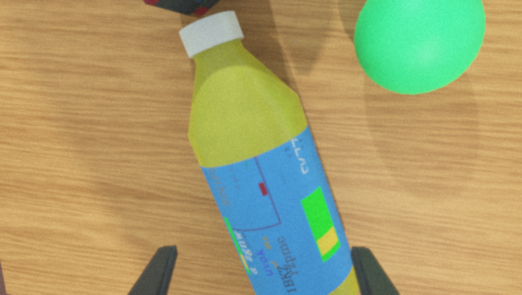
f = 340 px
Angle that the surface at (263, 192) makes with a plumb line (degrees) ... 82
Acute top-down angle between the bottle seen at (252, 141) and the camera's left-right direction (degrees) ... 70
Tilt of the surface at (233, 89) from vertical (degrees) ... 57
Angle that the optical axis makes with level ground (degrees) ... 72
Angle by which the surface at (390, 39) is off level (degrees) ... 37
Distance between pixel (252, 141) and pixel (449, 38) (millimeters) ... 91
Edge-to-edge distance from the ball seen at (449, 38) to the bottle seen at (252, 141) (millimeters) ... 35
